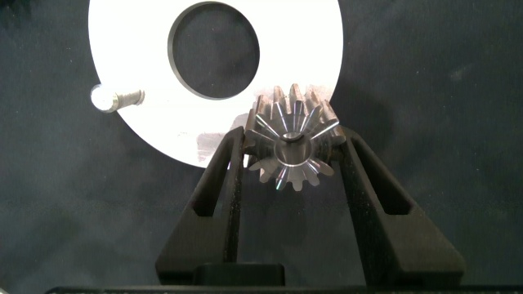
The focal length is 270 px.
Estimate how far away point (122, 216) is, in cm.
19.7
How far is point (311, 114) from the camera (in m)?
0.107
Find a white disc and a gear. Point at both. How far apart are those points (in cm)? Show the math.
White disc: at (182, 122), depth ≈ 15.9 cm
Gear: at (292, 130), depth ≈ 10.6 cm
Offset across the image ≈ 6.1 cm
Depth offset = 15.9 - 10.6 = 5.3 cm
Straight-line distance = √(offset across the image² + depth offset²) = √(6.1² + 5.3²) = 8.1 cm
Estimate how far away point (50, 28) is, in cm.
15.4
